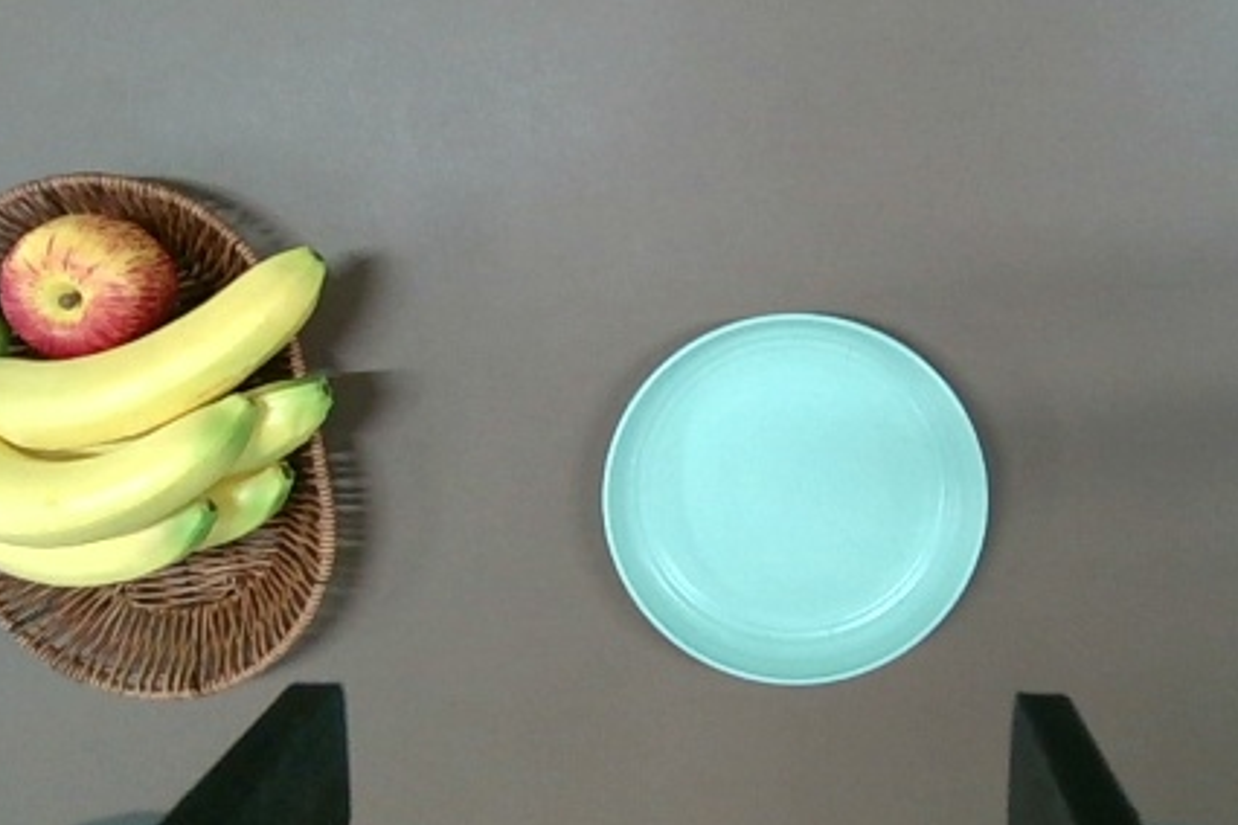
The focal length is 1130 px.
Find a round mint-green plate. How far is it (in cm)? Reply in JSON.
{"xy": [791, 480], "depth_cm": 60.2}
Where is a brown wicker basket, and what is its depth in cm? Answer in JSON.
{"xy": [184, 631], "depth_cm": 61.4}
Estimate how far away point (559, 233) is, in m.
0.591
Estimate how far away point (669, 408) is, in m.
0.593
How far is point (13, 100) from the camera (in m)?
0.587
